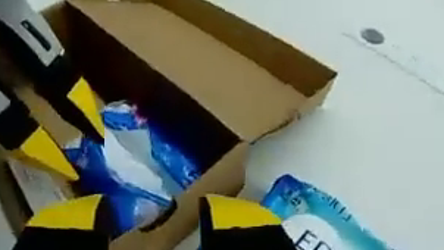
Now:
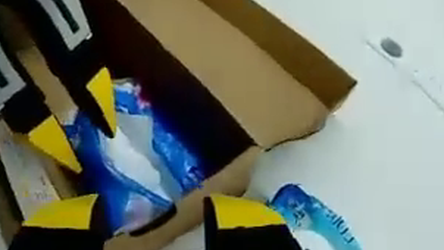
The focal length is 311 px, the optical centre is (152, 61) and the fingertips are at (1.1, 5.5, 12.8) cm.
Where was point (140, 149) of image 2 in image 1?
[141, 160]
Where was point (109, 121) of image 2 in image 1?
[96, 126]
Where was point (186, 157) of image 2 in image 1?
[185, 163]
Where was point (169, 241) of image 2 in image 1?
[179, 241]
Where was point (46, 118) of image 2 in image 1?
[34, 130]
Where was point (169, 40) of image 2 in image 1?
[158, 61]
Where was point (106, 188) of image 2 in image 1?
[113, 195]
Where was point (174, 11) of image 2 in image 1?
[160, 33]
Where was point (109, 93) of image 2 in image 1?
[92, 102]
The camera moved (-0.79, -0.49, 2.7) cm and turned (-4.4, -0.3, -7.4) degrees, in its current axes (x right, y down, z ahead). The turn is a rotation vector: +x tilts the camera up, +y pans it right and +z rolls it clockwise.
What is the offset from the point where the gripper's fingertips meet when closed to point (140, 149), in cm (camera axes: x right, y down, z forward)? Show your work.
In image 1: (141, 160)
Lens distortion: too large to triangulate
Estimated depth ≈ 21.0 cm
Right of the camera ≈ -0.9 cm
Down from the camera ≈ 6.1 cm
Offset = (right, down, depth) - fingertips = (-0.9, 6.1, 21.0) - (1.1, 5.5, 12.8) = (-2.0, 0.6, 8.2) cm
Between the fingers? no
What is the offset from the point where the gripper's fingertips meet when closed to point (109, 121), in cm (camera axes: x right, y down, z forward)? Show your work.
In image 1: (96, 126)
Lens distortion: too large to triangulate
Estimated depth ≈ 20.3 cm
Right of the camera = (x - centre x) × depth / focal length = (109 - 152) × 20.3 / 311 = -2.8 cm
Down from the camera = (y - centre y) × depth / focal length = (121 - 61) × 20.3 / 311 = 3.9 cm
Offset = (right, down, depth) - fingertips = (-2.8, 3.9, 20.3) - (1.1, 5.5, 12.8) = (-3.9, -1.6, 7.5) cm
Between the fingers? no
